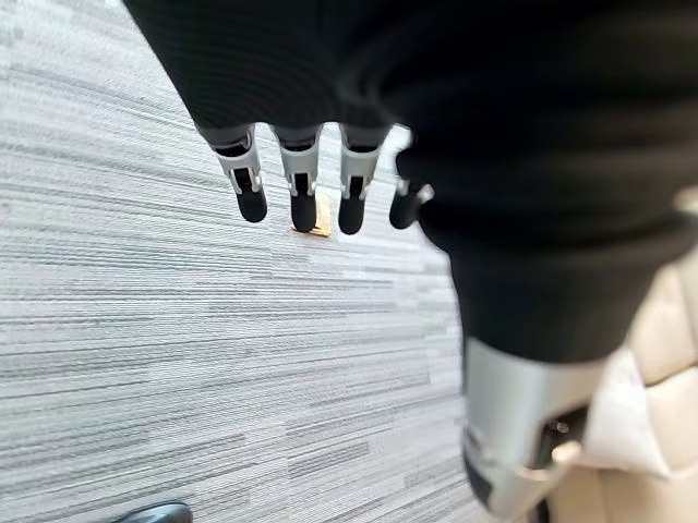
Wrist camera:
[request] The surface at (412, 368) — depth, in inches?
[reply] The depth is 32.7 in.
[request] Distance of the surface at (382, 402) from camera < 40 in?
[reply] Yes
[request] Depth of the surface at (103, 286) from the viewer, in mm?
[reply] 498 mm.
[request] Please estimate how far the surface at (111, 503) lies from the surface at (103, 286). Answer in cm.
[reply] Estimated: 30.0 cm.
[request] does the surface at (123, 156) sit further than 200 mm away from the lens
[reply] Yes
